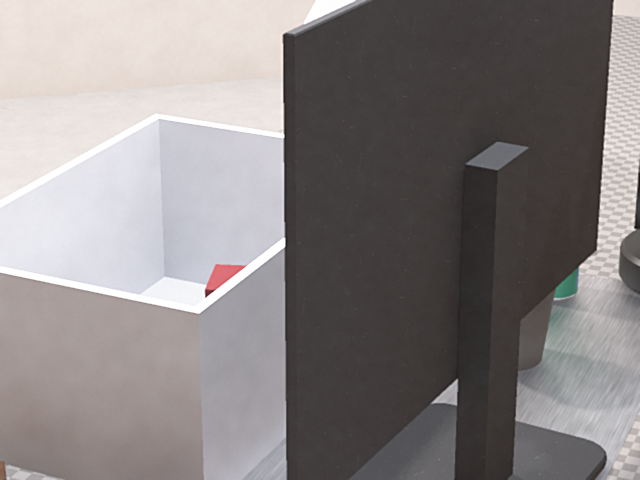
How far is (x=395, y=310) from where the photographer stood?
1147mm

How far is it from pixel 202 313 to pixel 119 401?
112 mm

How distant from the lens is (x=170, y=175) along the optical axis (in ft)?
5.443

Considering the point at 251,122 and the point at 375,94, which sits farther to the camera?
the point at 251,122

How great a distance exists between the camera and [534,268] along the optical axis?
1366 mm

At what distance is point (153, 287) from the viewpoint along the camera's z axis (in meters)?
1.681

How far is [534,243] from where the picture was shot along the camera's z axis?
135.5 centimetres

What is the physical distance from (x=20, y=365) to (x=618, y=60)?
1322 mm

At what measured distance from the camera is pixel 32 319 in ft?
4.271

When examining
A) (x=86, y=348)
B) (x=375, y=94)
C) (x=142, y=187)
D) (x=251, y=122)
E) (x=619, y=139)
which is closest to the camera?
(x=375, y=94)

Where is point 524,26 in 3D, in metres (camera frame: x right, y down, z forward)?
(0.150, -0.156, 1.250)

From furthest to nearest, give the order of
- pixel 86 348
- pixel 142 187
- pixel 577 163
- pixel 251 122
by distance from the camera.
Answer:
pixel 251 122, pixel 142 187, pixel 577 163, pixel 86 348

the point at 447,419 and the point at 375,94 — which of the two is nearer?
the point at 375,94

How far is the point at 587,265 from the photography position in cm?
174.0

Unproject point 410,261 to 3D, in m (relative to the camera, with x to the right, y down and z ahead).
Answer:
(0.061, 0.015, 1.153)

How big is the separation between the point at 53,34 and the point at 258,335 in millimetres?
3195

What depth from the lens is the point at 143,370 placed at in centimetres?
127.2

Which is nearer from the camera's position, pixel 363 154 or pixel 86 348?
pixel 363 154

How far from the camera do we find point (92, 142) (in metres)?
4.115

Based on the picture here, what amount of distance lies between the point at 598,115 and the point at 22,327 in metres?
0.507

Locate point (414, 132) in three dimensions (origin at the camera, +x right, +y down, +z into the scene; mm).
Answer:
(62, -70, 1119)

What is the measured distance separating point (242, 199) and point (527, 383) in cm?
33.3

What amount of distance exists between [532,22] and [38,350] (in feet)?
1.474
